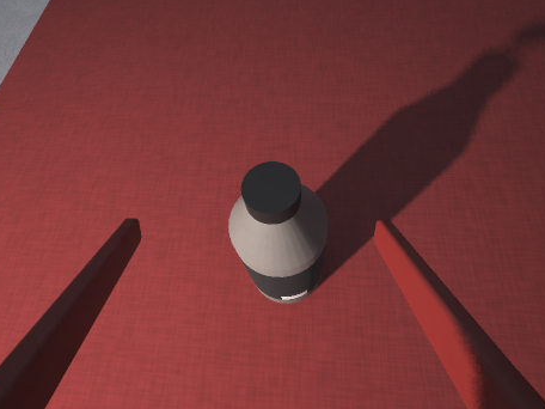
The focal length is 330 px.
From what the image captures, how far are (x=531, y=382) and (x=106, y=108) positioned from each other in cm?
48.7

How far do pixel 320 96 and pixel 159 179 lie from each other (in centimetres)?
20.3

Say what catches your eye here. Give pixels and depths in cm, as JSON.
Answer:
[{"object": "bottle", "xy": [280, 232], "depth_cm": 17.5}]

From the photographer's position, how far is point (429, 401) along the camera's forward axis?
0.781ft

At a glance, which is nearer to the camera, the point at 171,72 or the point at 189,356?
the point at 189,356

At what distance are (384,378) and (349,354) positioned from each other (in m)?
0.028

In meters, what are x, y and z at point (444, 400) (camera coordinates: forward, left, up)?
(0.238, -0.119, -0.137)

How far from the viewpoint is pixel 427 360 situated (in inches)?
9.82

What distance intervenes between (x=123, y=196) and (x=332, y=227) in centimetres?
21.8

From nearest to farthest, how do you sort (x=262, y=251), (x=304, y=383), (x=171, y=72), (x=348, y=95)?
(x=262, y=251) → (x=304, y=383) → (x=348, y=95) → (x=171, y=72)

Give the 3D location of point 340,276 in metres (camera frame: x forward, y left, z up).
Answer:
(0.283, -0.056, -0.061)

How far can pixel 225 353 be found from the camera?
0.262 meters

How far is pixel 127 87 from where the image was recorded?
1.364 feet

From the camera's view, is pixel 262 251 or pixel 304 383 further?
pixel 304 383

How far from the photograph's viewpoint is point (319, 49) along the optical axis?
0.412 meters

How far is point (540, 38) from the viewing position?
38.4 cm

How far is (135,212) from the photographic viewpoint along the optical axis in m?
0.330

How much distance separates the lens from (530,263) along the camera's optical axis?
10.83 inches
